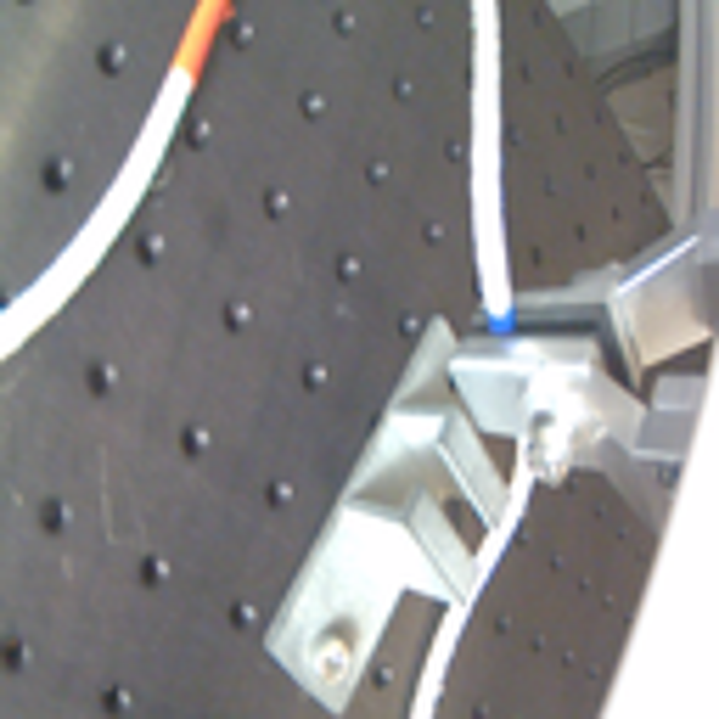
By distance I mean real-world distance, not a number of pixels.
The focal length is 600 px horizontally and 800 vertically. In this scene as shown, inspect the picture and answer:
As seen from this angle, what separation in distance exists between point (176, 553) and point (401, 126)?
111mm

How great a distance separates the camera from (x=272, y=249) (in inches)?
5.82

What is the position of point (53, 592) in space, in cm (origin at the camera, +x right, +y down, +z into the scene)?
(-6.5, 3.7, 11.4)

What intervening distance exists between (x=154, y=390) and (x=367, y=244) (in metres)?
0.07

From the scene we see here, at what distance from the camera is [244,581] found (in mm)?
142

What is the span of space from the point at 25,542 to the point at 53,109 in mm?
70

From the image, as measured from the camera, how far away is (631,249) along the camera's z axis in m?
0.26

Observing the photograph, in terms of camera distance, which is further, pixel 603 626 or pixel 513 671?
pixel 603 626

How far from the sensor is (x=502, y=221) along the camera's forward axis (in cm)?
20.2

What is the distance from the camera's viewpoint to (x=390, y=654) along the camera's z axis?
16.9cm

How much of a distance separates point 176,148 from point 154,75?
14 mm

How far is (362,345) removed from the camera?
164 mm

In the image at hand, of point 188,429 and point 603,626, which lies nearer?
point 188,429

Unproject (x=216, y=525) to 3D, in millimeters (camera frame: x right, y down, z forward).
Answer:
(-33, 29, 138)

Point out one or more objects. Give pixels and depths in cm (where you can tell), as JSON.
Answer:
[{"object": "cable", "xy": [485, 171]}, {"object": "fixture", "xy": [424, 536], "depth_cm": 13.9}]

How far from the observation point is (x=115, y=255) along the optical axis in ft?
0.41

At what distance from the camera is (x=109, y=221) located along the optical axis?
0.393 ft

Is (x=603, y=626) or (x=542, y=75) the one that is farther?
(x=603, y=626)
